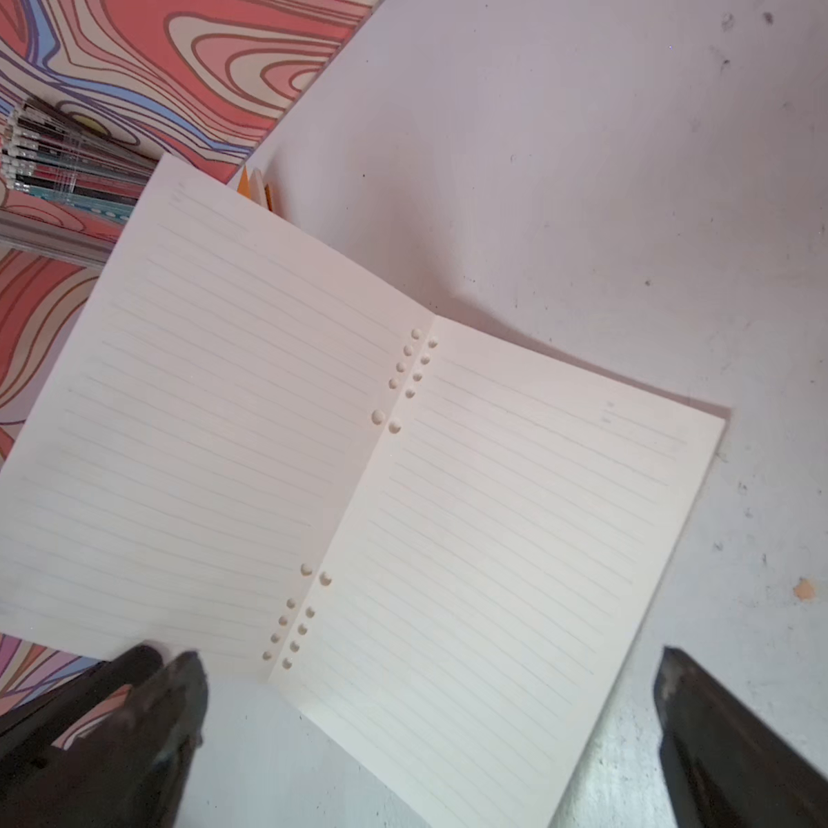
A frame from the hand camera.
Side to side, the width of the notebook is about 272 mm.
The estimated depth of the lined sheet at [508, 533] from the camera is 237 mm.
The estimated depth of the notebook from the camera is 269 mm.
